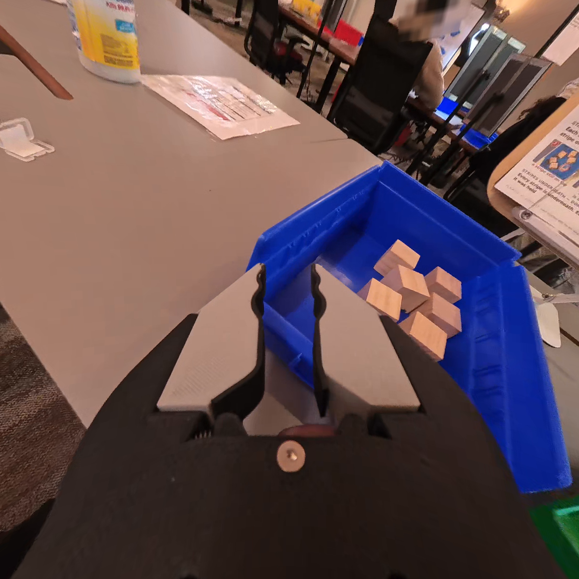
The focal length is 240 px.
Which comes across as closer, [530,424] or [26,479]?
[530,424]

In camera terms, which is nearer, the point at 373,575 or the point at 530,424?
the point at 373,575

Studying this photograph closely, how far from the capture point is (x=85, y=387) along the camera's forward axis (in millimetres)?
161

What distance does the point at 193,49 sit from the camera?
2.098 ft

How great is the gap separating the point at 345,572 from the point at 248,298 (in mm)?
81

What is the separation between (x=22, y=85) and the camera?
31.6cm

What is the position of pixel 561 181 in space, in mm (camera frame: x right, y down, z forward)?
(358, -142, 319)

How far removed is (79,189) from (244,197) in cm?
18.1

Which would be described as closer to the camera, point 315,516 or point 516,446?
point 315,516

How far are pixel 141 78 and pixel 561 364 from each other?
85.9 centimetres

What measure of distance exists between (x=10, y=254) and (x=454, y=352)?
0.41 meters

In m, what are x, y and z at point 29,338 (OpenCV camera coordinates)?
(-0.177, 0.033, 0.165)

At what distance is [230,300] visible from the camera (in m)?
0.10

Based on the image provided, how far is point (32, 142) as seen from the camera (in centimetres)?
26.5

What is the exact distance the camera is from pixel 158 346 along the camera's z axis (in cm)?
7.9

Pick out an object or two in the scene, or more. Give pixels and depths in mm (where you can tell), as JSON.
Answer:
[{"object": "small clear case", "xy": [22, 139]}, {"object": "blue bin", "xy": [507, 360], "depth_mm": 207}, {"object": "wooden cubes", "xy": [413, 297], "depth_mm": 287}, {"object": "printed instruction board", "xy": [545, 185], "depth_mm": 326}, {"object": "yellow wipes canister", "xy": [106, 37], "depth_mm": 360}, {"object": "laminated sheet", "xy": [219, 103], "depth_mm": 498}]

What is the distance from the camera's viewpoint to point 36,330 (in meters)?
0.17

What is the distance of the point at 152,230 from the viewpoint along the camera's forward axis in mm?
254
